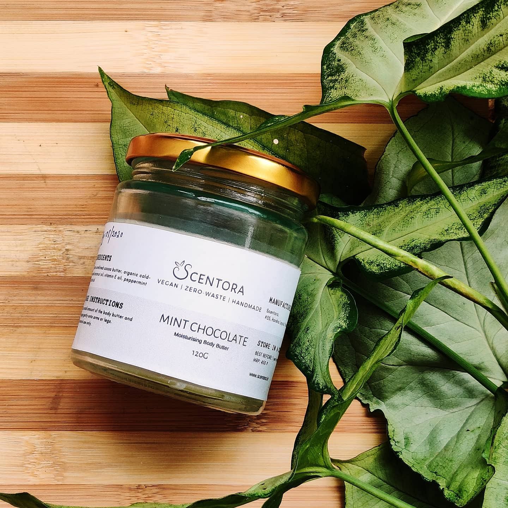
### Camera-to-point (182,143) range (cm)? Tell me briefly.
In camera coordinates, point (182,143) has a depth of 25.3 centimetres.

### For this image, determine the depth of the green leaf @ (237,120). Give it in cm. Use a full sentence.
The camera is separated from the green leaf @ (237,120) by 28.7 centimetres.

### closer to camera: the gold metal lid or point (234,7)? Use a full sentence.
From the camera's viewpoint, the closer of the gold metal lid and point (234,7) is the gold metal lid.

### distance the jar base @ (167,384) and the gold metal lid @ (227,161)
Give it in cm. Use a full sentence.
As the crow flies, the jar base @ (167,384) to the gold metal lid @ (227,161) is 7.6 centimetres.

### how far away is the glass jar from the camera in this shot
Give it in cm. Use a full sentence.
In this image, the depth of the glass jar is roughly 25.4 centimetres.

### Tell me how far into the scene the white product label sits, measured from the camera. Give it in cm. Use a full sentence.
The camera is separated from the white product label by 25.4 centimetres.

### Calculate the distance from the white product label @ (187,307) to the green leaf @ (237,120). Give it in cm. Use a full sentence.
The Euclidean distance from the white product label @ (187,307) to the green leaf @ (237,120) measures 7.6 centimetres.

